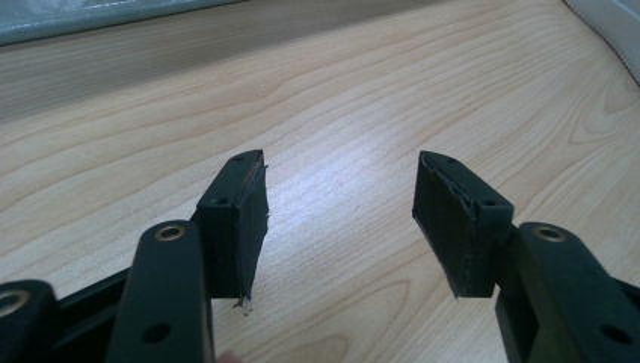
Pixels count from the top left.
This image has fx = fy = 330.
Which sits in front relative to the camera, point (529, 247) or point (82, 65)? point (529, 247)
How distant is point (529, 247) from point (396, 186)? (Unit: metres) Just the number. 0.110
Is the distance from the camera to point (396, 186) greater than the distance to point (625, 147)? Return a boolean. false
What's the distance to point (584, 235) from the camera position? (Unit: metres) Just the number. 0.196
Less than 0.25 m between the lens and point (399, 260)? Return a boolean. true
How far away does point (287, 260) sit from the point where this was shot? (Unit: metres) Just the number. 0.143
